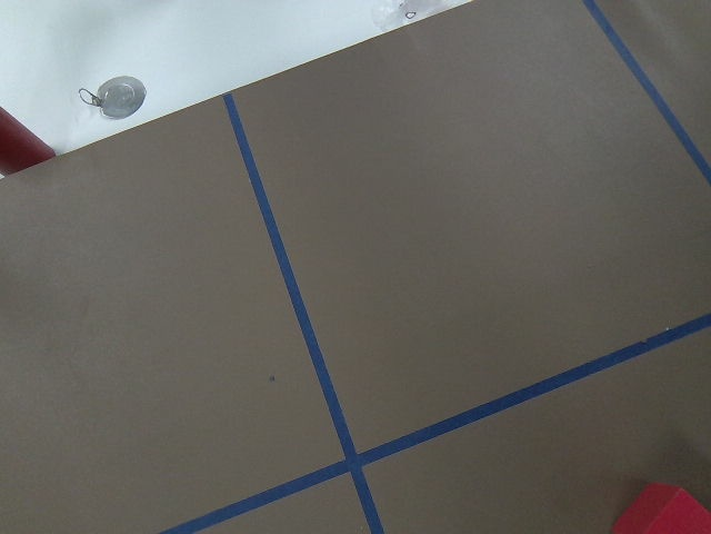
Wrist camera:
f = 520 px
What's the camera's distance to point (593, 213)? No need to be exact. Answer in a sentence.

From where the picture was taken, point (593, 213) is about 49 centimeters away.

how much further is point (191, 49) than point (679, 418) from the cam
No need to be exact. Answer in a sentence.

The depth offset of point (191, 49) relative to point (679, 418) is 28 centimeters.

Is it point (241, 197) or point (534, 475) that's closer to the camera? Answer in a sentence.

The nearer to the camera, of point (241, 197) and point (534, 475), is point (534, 475).

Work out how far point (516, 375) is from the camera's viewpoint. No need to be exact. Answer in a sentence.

Point (516, 375) sits 45 centimeters from the camera.

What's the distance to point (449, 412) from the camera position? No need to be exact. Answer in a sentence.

The estimated depth of point (449, 412) from the camera is 44 centimeters.

